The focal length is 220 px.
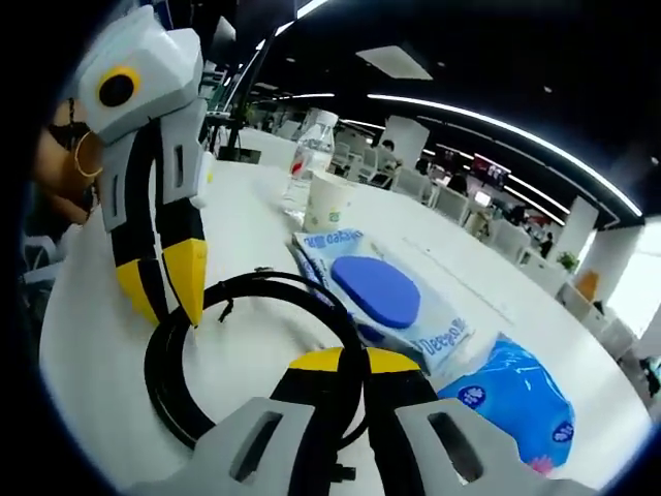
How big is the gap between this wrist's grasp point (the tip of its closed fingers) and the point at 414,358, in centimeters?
5.5

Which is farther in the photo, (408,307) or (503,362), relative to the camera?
(408,307)

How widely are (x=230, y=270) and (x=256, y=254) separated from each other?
0.04 m

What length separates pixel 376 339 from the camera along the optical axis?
0.17 metres

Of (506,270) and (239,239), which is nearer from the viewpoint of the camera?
(239,239)

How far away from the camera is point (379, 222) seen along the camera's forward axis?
1.647 feet

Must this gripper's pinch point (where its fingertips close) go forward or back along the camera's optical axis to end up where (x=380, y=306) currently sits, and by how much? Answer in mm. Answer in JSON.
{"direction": "forward", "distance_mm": 77}

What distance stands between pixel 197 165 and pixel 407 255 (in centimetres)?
35.2

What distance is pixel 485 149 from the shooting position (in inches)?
146.13

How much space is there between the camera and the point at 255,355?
0.13 metres

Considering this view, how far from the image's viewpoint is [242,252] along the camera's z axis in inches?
8.69

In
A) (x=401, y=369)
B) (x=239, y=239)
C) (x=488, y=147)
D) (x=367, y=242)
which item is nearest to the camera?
(x=401, y=369)

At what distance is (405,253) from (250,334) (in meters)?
0.31

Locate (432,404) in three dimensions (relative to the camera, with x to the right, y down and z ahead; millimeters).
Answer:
(27, 52, 56)

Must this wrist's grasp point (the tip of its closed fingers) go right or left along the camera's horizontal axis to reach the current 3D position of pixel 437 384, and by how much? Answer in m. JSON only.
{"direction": "right", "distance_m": 0.054}

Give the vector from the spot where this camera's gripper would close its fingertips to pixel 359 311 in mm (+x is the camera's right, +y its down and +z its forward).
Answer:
(-2, 2, 72)

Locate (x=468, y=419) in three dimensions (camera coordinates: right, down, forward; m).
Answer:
(0.037, 0.052, 0.045)

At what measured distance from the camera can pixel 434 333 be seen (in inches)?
7.19

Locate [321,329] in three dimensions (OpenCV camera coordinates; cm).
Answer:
(-2.4, 6.6, 17.4)

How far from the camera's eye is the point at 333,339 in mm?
168

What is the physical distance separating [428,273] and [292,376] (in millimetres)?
316

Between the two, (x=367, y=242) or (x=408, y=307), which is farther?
(x=367, y=242)

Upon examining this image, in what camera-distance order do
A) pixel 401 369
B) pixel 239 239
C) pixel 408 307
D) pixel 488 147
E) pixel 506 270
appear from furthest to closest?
pixel 488 147 → pixel 506 270 → pixel 239 239 → pixel 408 307 → pixel 401 369

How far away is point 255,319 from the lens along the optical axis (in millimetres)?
153

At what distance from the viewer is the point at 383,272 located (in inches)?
10.06

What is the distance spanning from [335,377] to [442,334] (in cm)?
14.4

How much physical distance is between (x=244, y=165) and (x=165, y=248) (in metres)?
0.59
